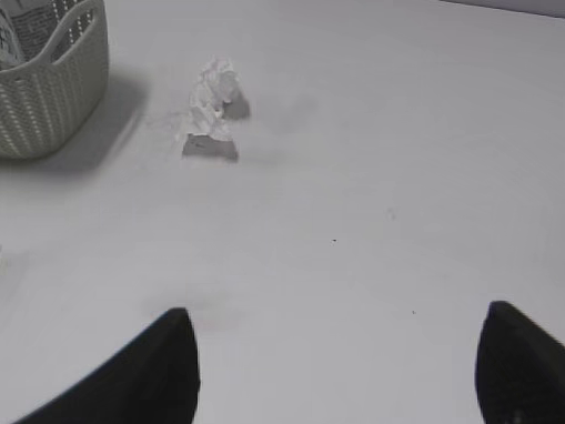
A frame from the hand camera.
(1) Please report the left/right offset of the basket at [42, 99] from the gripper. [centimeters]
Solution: Around 20.1 centimeters left.
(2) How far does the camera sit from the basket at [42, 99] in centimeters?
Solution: It's roughly 37.9 centimeters from the lens.
